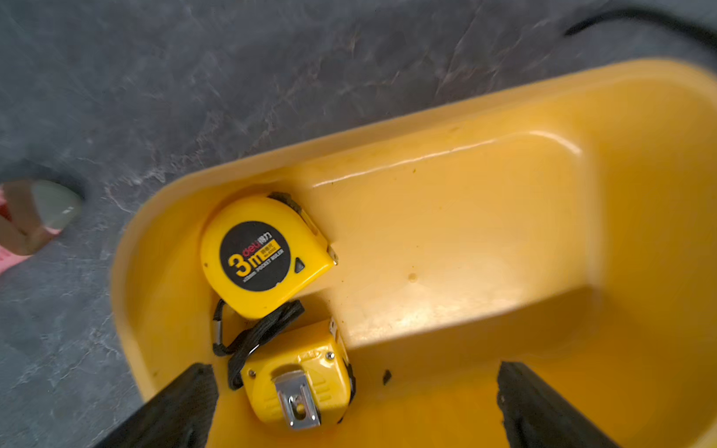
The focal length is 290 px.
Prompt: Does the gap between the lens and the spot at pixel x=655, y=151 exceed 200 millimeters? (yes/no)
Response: no

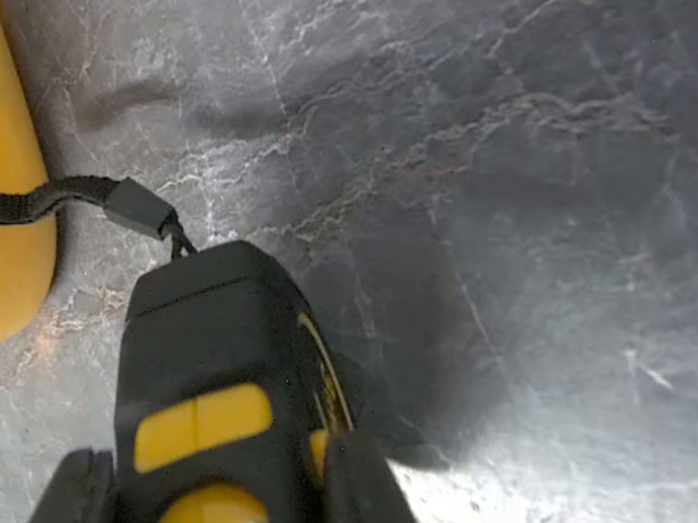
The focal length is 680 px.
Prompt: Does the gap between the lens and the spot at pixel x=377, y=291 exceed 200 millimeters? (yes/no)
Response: no

